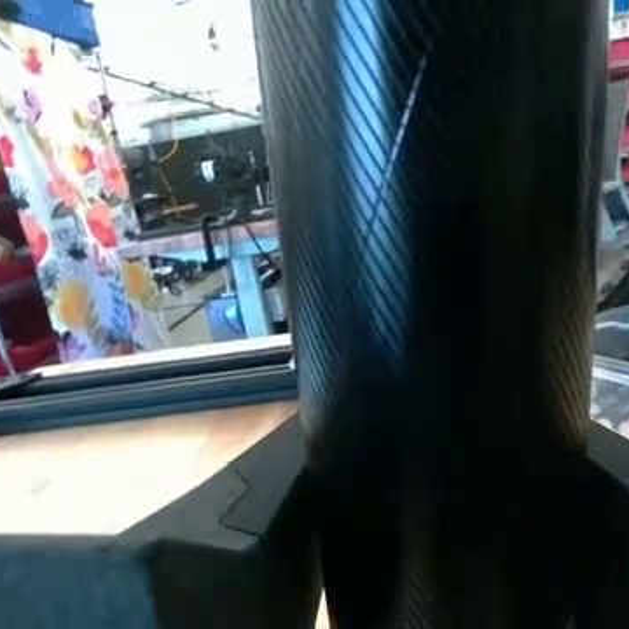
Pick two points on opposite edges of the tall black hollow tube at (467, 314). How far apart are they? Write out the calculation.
True size ≈ 3.6 cm
Edge pixels: (290, 314), (593, 314)
Size in pixels = 593 − 290 = 303 px
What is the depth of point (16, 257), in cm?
254.2
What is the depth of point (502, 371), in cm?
6.2
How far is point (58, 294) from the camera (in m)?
2.51
